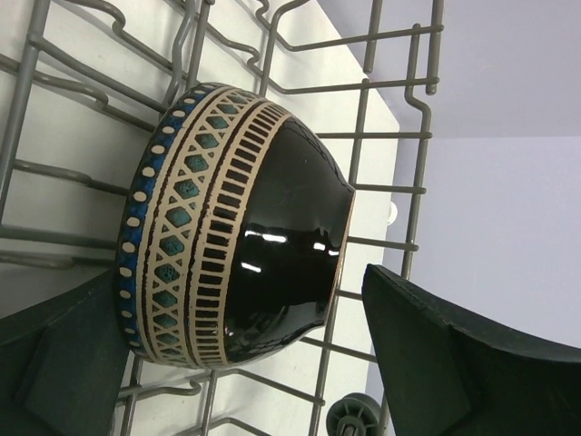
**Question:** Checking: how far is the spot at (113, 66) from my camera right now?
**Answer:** The depth is 14.4 cm.

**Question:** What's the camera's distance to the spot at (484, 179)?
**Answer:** About 54.9 cm from the camera.

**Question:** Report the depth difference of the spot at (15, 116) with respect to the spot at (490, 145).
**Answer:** Close to -43.7 cm.

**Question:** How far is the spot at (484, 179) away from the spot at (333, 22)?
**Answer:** Roughly 33.2 cm in a straight line.

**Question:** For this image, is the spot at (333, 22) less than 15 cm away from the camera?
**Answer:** No.

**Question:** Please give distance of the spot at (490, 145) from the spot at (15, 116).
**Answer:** Close to 56.4 cm.

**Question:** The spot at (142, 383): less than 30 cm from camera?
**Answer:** Yes.

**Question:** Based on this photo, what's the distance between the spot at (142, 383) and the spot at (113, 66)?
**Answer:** About 13.5 cm.

